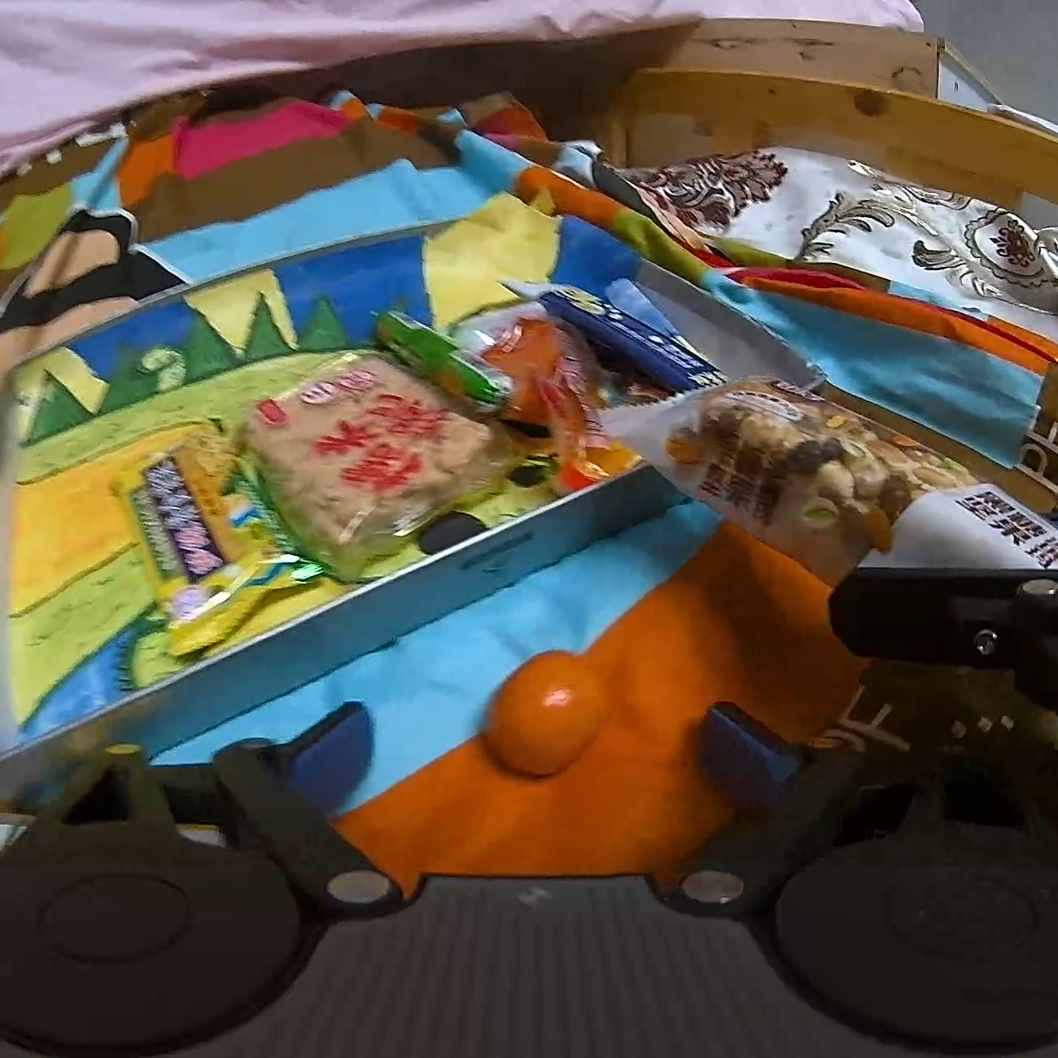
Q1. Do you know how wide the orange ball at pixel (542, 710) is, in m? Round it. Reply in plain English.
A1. The real-world width of the orange ball at pixel (542, 710) is close to 0.04 metres.

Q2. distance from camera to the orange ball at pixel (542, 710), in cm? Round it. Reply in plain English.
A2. The camera sees the orange ball at pixel (542, 710) at a depth of 14 centimetres.

